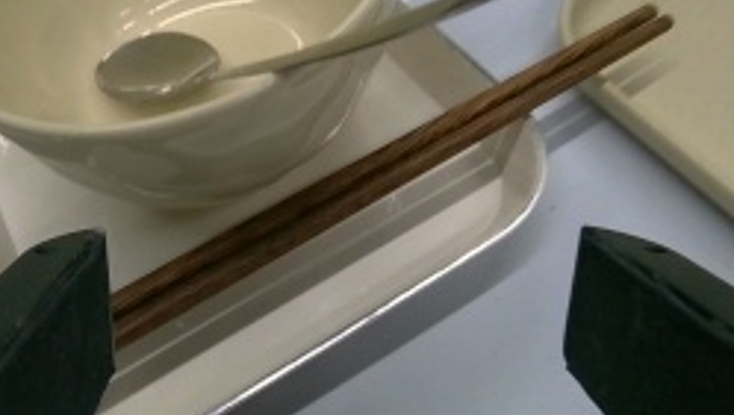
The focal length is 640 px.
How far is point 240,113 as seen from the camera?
12.4 centimetres

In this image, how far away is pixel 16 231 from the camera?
0.19 m

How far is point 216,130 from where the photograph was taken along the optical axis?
0.13m

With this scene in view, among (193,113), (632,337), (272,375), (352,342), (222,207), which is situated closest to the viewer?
(632,337)

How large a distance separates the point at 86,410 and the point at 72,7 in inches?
5.97

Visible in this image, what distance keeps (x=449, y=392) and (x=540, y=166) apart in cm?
6.2

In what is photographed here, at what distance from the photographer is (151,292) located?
14.5cm

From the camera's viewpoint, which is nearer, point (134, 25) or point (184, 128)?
point (184, 128)

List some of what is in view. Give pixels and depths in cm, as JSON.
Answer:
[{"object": "metal spoon", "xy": [157, 63], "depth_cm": 19.6}, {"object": "small white plate", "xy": [343, 304], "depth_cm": 16.8}]

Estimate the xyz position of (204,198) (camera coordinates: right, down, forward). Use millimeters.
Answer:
(-42, -2, 161)

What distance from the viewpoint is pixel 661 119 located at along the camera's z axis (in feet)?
0.64

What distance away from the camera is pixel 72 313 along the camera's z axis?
0.08 m

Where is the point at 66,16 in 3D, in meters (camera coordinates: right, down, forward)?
(-0.093, -0.060, 0.189)

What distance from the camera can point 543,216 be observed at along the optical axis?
0.604ft

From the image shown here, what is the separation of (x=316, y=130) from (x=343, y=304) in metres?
0.05

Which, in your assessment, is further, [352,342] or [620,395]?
[352,342]

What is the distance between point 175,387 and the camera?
158mm

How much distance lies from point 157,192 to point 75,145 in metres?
0.03
